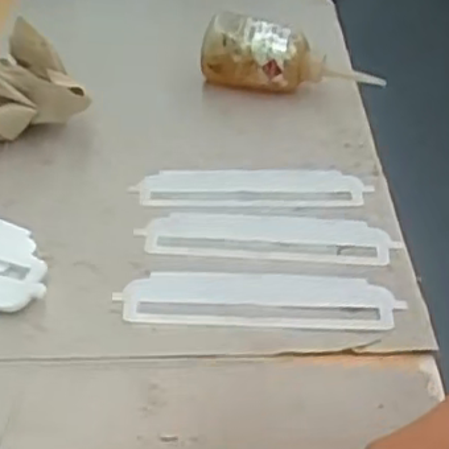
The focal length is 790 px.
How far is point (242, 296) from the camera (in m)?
0.541
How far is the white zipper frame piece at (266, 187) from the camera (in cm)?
65.1
